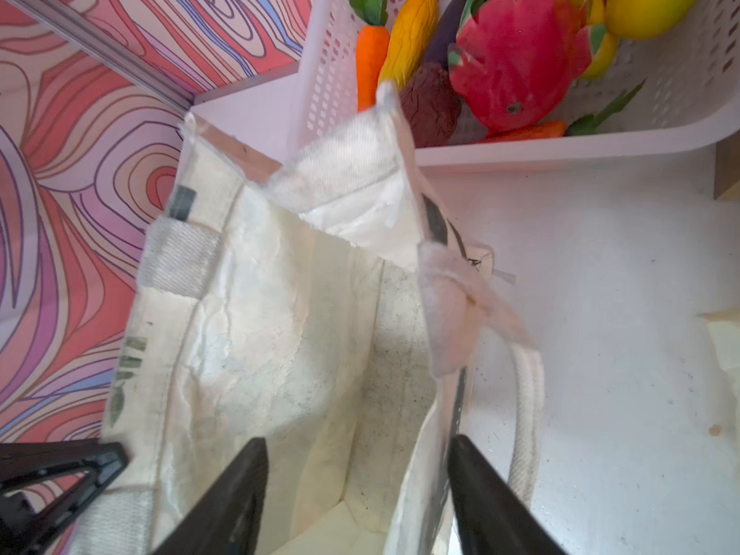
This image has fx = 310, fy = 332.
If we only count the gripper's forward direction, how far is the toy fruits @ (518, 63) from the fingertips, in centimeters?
20.7
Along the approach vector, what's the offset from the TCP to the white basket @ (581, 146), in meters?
0.150
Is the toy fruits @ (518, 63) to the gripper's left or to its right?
right
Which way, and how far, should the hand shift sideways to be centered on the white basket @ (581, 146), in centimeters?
right 14.6
